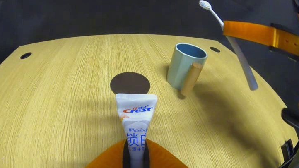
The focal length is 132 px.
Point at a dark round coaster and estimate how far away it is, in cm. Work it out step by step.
Position in the image: (130, 82)
Opposite edges: (109, 83), (149, 82)
Span in the image = √((149 − 109)² + (83 − 82)²) = 40 px
True span ≈ 9.1 cm
Distance from the camera = focal length × true span ÷ span in the image = 132 × 9.1 ÷ 40 = 30.0 cm
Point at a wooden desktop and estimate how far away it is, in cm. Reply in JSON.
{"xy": [44, 106], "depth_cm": 22.5}
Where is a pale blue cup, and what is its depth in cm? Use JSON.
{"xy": [185, 63], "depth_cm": 24.4}
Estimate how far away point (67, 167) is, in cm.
14.6
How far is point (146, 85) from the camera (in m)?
0.30
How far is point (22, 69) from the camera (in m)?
0.31
